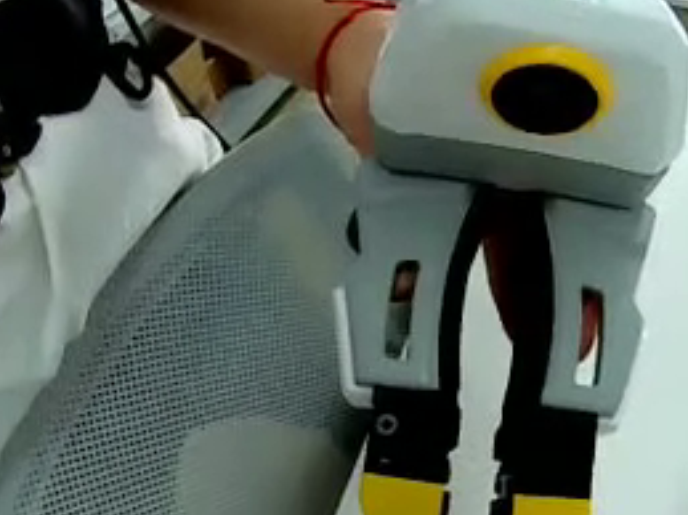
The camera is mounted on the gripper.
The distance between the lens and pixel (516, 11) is 10 cm.
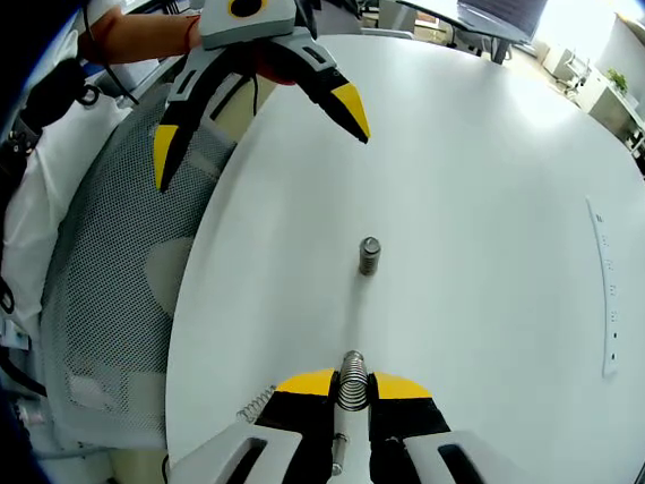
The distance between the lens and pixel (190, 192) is 28 cm.
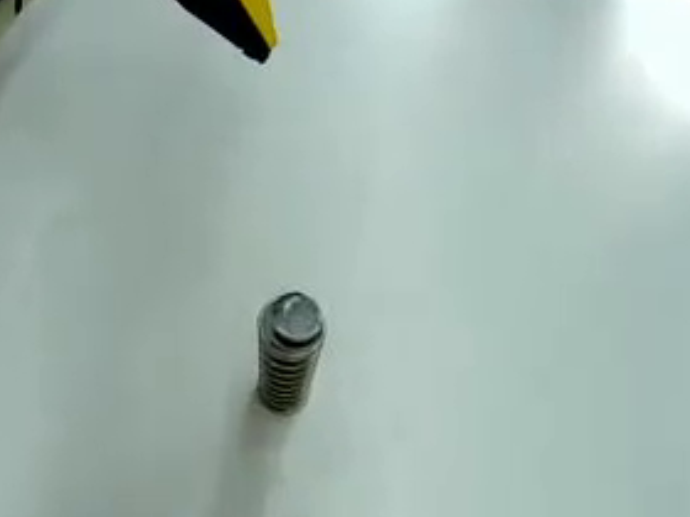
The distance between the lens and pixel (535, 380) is 18 cm.
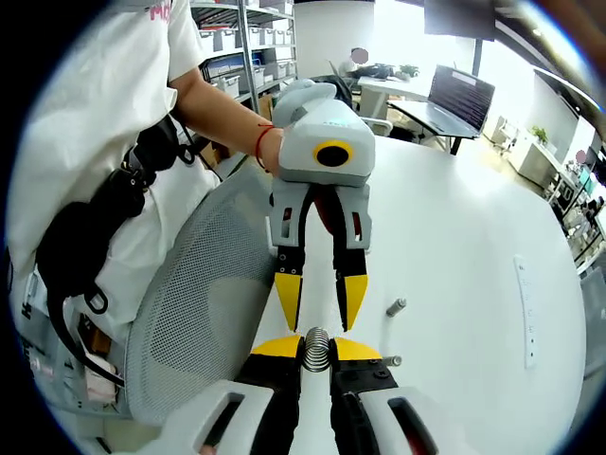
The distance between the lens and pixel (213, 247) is 28 cm.
